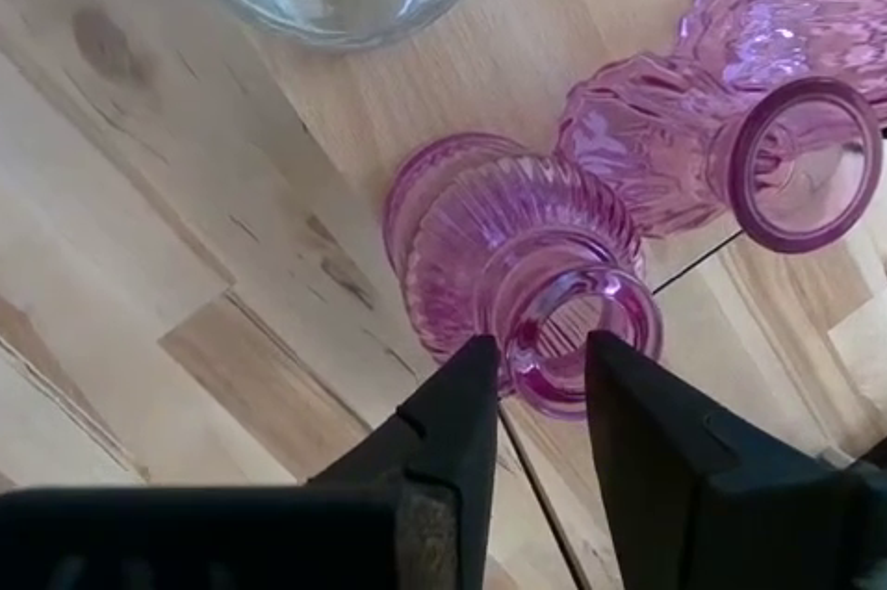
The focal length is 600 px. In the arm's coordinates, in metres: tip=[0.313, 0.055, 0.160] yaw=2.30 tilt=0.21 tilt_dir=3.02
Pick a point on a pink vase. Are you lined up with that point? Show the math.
Pink vase: pixel (509, 229)
Going straight down, the gripper lands at: (535, 345)
Error right in the image: about 0.000 m
Error up in the image: about 0.018 m
Image right, in the arm's axes = (cos(yaw), sin(yaw)) = (cos(2.30), sin(2.30)) = (-0.666, 0.746)
Image up, in the arm's axes = (-sin(yaw), cos(yaw)) = (-0.746, -0.666)
Move = error right * image right + error up * image up = 0.000 * (-0.666, 0.746) + 0.018 * (-0.746, -0.666) = (-0.013, -0.012) m
New position = tip + move = (0.313, 0.055) + (-0.013, -0.012) = (0.300, 0.043) m
Distance to move = sqrt((-0.013)^2 + (-0.012)^2) = 0.018 m
Lined up (within 0.02 m)? 0.018 < 0.02, so yes
